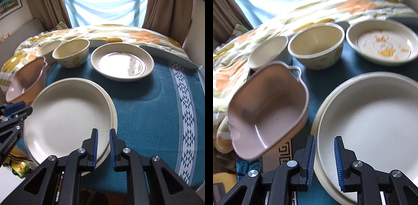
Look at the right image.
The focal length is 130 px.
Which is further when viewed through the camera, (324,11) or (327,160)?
(324,11)

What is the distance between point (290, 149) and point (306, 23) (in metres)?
0.807

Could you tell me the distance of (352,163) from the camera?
72 millimetres

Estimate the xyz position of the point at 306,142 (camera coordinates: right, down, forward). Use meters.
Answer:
(-0.015, 0.064, 0.198)

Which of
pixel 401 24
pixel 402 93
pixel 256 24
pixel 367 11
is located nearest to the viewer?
pixel 402 93

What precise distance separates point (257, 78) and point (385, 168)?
257 millimetres

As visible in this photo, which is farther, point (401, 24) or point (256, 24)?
point (256, 24)

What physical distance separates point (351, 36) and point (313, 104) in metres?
0.178

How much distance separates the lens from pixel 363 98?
17.4 centimetres

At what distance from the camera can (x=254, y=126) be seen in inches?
9.23

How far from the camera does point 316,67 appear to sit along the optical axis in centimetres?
23.8

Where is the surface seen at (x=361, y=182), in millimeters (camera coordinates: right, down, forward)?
(24, 44, 57)

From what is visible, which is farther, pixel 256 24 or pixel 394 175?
pixel 256 24

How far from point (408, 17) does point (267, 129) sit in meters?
0.468

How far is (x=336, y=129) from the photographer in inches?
6.45

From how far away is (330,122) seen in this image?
0.162m

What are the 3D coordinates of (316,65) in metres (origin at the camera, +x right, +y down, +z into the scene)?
(0.001, -0.067, 0.230)

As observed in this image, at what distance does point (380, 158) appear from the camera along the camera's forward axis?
137 millimetres

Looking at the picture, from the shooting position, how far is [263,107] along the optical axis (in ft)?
0.829

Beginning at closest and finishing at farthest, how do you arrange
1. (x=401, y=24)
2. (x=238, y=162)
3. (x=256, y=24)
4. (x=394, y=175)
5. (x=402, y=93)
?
(x=394, y=175) < (x=402, y=93) < (x=238, y=162) < (x=401, y=24) < (x=256, y=24)

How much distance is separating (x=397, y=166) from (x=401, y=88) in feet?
0.360

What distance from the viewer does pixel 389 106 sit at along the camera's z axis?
0.535 feet

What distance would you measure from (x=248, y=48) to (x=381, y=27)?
872mm
